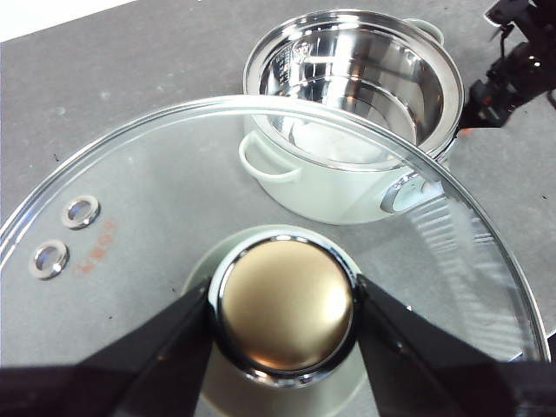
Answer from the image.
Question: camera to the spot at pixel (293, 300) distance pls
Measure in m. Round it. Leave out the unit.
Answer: 0.11

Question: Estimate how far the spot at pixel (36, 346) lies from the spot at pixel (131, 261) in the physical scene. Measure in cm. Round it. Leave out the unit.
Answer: 13

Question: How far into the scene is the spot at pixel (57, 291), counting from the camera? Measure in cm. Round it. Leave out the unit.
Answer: 46

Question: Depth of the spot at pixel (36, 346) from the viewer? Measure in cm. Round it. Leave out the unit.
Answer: 43

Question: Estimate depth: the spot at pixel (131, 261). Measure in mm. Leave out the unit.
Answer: 473

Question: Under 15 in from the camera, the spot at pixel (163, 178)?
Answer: No

